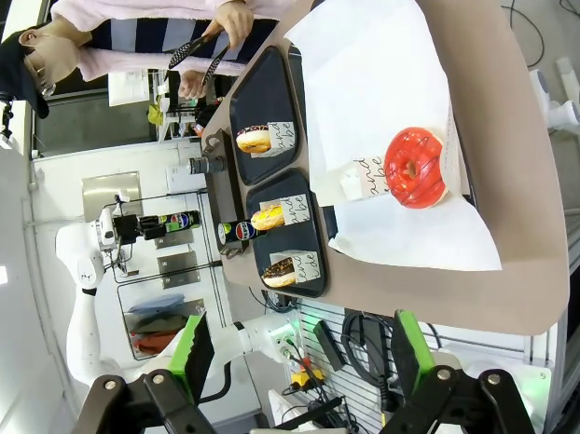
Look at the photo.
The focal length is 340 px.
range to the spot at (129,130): 341.7 cm
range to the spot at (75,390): 290.8 cm
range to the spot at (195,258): 350.6 cm
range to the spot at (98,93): 325.8 cm
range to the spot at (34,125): 292.4 cm
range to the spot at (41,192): 293.6 cm
